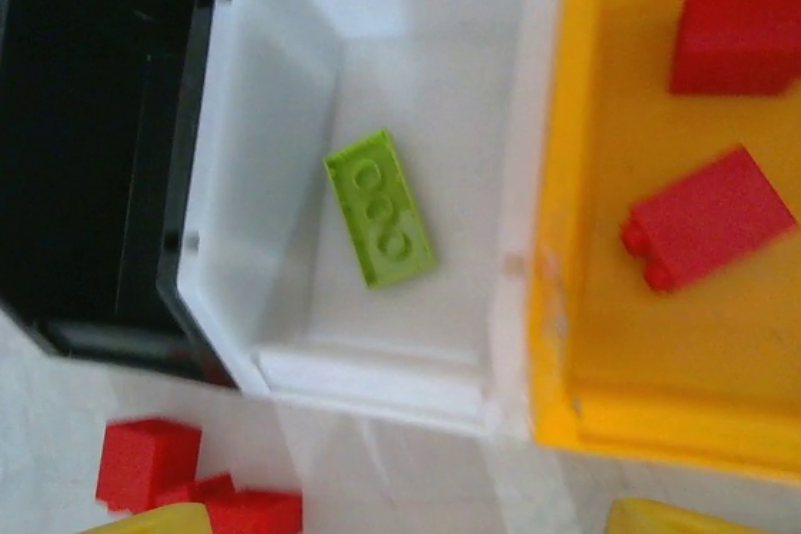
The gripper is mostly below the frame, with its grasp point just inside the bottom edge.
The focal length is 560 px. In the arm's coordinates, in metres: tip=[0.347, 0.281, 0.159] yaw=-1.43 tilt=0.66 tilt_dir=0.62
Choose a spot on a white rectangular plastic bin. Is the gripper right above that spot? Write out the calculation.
White rectangular plastic bin: pixel (323, 60)
Where the gripper would land: (523, 442)
Error right in the image: about -0.079 m
Error up in the image: about 0.169 m
Image right, in the arm's axes = (cos(yaw), sin(yaw)) = (cos(-1.43), sin(-1.43)) = (0.140, -0.990)
Image up, in the arm's axes = (-sin(yaw), cos(yaw)) = (0.990, 0.140)
Move = error right * image right + error up * image up = -0.079 * (0.140, -0.990) + 0.169 * (0.990, 0.140) = (0.156, 0.102) m
New position = tip + move = (0.347, 0.281) + (0.156, 0.102) = (0.503, 0.383) m
Length of the move = sqrt(0.156^2 + 0.102^2) = 0.186 m
Lined up (within 0.02 m)? 0.186 >= 0.02, so no
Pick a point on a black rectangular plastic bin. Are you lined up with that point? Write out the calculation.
Black rectangular plastic bin: pixel (97, 56)
Where the gripper would land: (523, 442)
Error right in the image: about -0.198 m
Error up in the image: about 0.188 m
Image right, in the arm's axes = (cos(yaw), sin(yaw)) = (cos(-1.43), sin(-1.43)) = (0.140, -0.990)
Image up, in the arm's axes = (-sin(yaw), cos(yaw)) = (0.990, 0.140)
Move = error right * image right + error up * image up = -0.198 * (0.140, -0.990) + 0.188 * (0.990, 0.140) = (0.158, 0.222) m
New position = tip + move = (0.347, 0.281) + (0.158, 0.222) = (0.505, 0.503) m
Length of the move = sqrt(0.158^2 + 0.222^2) = 0.272 m
Lined up (within 0.02 m)? 0.272 >= 0.02, so no
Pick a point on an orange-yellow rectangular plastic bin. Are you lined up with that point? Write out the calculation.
Orange-yellow rectangular plastic bin: pixel (733, 373)
Where the gripper would land: (523, 442)
Error right in the image: about 0.076 m
Error up in the image: about 0.027 m
Image right, in the arm's axes = (cos(yaw), sin(yaw)) = (cos(-1.43), sin(-1.43)) = (0.140, -0.990)
Image up, in the arm's axes = (-sin(yaw), cos(yaw)) = (0.990, 0.140)
Move = error right * image right + error up * image up = 0.076 * (0.140, -0.990) + 0.027 * (0.990, 0.140) = (0.037, -0.071) m
New position = tip + move = (0.347, 0.281) + (0.037, -0.071) = (0.384, 0.210) m
Length of the move = sqrt(0.037^2 + (-0.071)^2) = 0.080 m
Lined up (within 0.02 m)? 0.080 >= 0.02, so no
